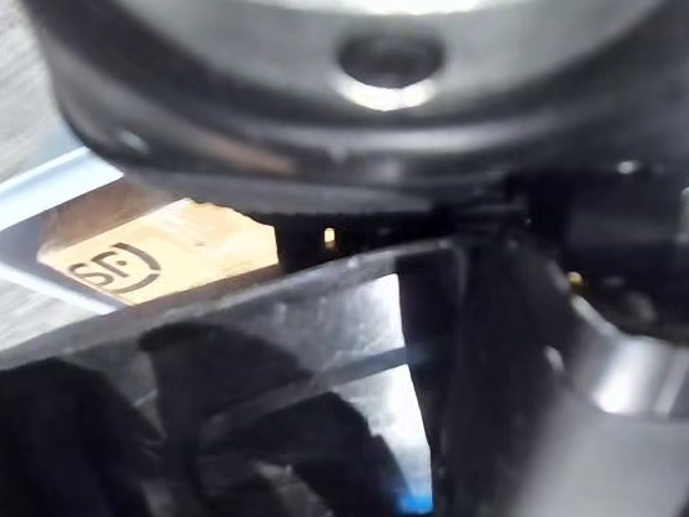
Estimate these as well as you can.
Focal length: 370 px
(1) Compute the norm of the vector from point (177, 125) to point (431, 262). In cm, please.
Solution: Close to 5.3 centimeters.
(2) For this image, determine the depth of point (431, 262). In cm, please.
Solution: I'd say 8.2 centimeters.
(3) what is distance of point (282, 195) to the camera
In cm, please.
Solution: The camera is 6.3 centimeters from point (282, 195).
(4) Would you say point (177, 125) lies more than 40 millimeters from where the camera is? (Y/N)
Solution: Y
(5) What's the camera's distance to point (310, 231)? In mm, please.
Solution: Roughly 99 millimeters from the viewpoint.
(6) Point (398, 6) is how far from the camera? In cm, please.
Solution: Around 4.2 centimeters.
